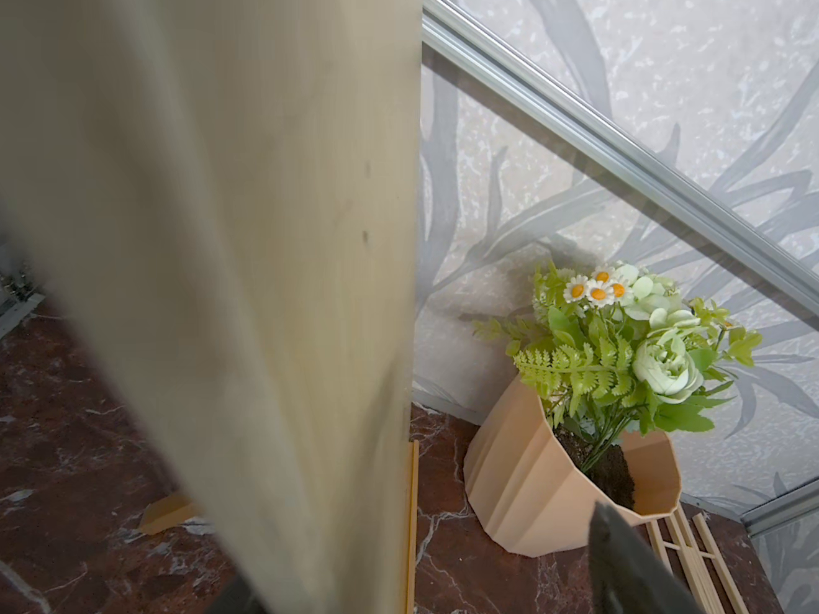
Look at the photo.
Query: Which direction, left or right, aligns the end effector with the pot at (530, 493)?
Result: Confirmed: right.
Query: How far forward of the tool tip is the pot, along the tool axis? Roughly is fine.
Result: Close to 227 mm.
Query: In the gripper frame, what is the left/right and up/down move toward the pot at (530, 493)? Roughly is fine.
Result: The gripper should go 80 mm to the right and 272 mm down.
